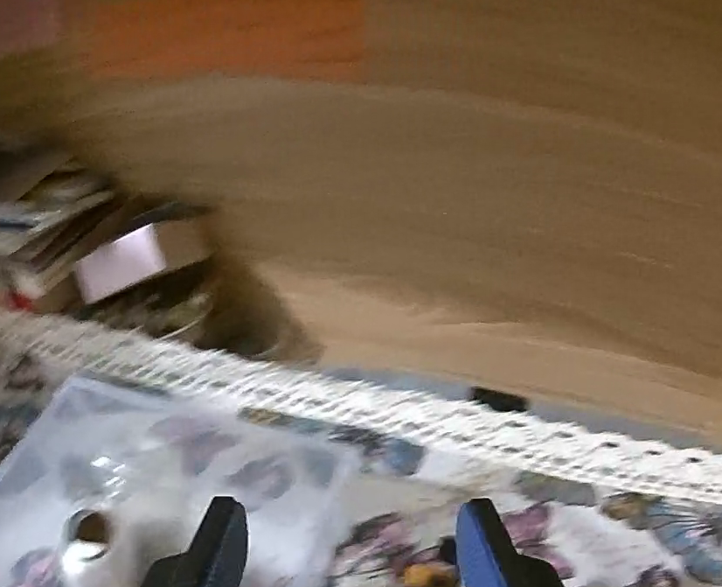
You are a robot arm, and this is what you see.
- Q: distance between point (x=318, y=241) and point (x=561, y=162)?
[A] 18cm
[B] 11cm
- A
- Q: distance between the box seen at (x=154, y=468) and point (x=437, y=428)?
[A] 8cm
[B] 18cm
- B
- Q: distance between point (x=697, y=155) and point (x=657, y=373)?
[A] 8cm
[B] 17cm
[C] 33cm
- B
